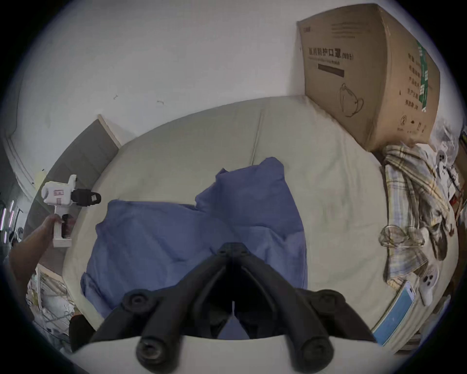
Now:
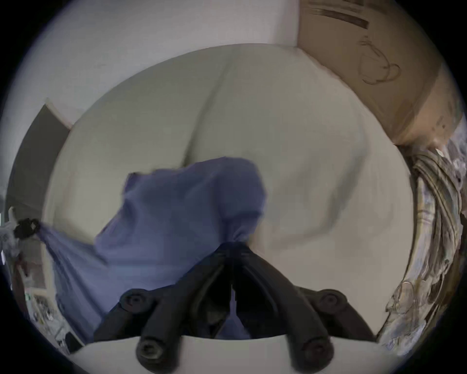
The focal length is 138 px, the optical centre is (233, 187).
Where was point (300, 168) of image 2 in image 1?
[303, 166]
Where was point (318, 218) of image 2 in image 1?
[312, 183]
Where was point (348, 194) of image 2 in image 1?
[327, 174]
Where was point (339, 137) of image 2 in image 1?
[323, 153]
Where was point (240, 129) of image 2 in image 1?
[276, 153]
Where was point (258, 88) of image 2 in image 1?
[282, 133]
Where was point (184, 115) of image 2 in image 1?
[246, 147]
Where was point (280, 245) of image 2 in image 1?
[298, 192]
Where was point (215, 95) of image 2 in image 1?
[260, 138]
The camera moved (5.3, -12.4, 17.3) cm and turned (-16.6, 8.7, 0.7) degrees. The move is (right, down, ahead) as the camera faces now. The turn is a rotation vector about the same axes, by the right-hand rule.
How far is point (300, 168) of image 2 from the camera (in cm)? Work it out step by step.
Match in image 1: (303, 166)
Lens distortion: too large to triangulate
Estimated depth ≈ 13.3 cm
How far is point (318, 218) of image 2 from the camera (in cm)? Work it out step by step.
Match in image 1: (312, 183)
Lens distortion: too large to triangulate
Estimated depth ≈ 11.4 cm
